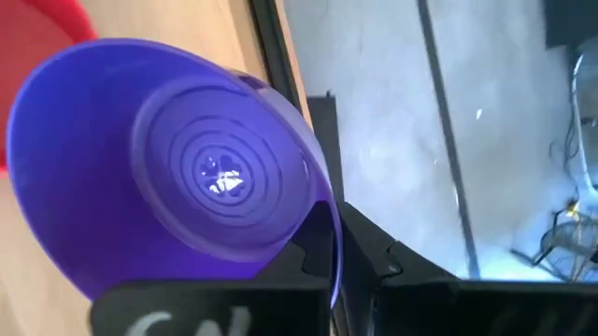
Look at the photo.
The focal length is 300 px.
If I'm looking through this camera, how far away is the glossy purple mini bowl at [177, 177]?
=> About 145 mm.
If I'm looking through this camera, how far away is the spot at pixel [282, 46]?
=> About 315 mm.
If I'm looking through this camera, how far away is the spot at pixel [64, 75]?
=> About 101 mm.
If I'm looking through this camera, how far away is the spot at pixel [87, 140]?
=> About 125 mm.
